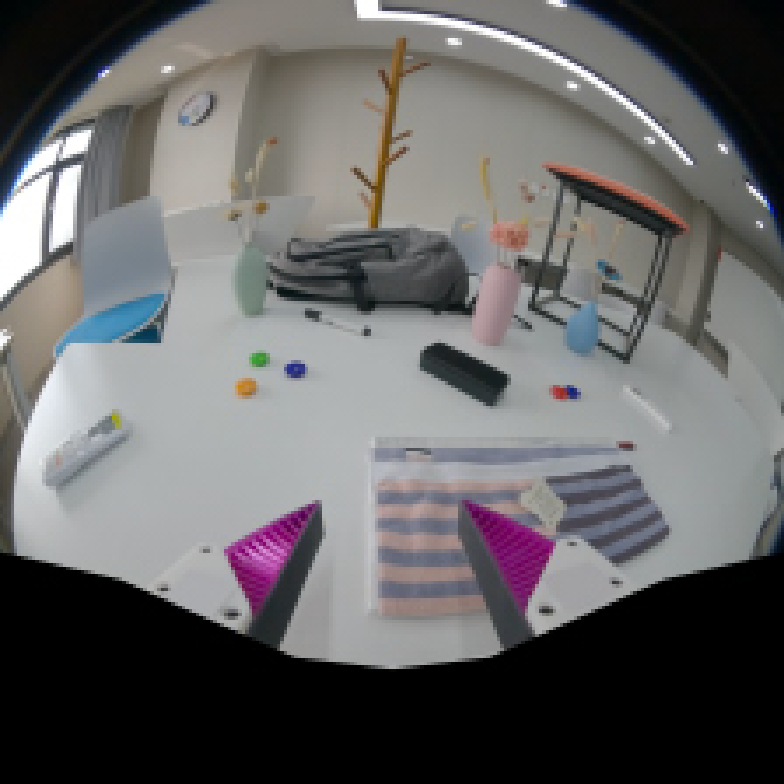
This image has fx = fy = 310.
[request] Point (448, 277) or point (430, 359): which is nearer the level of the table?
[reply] Point (430, 359).
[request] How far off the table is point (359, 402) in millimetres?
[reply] About 0 millimetres.
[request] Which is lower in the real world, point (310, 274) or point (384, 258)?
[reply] Point (310, 274).
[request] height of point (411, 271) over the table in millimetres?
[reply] About 92 millimetres.
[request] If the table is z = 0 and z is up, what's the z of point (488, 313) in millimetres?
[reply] About 62 millimetres.
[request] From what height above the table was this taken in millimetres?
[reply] About 235 millimetres.
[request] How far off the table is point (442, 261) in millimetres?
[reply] About 117 millimetres.
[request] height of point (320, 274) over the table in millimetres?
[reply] About 72 millimetres.
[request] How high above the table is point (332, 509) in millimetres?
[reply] About 0 millimetres.
